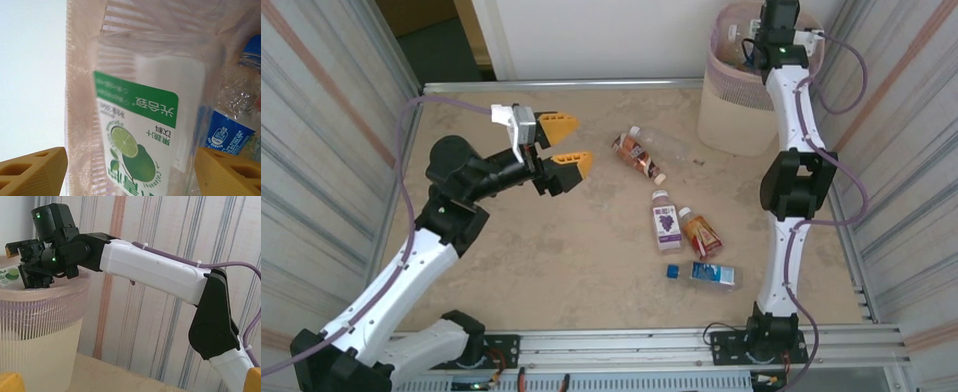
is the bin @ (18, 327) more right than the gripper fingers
no
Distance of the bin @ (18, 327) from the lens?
about 48.1 cm
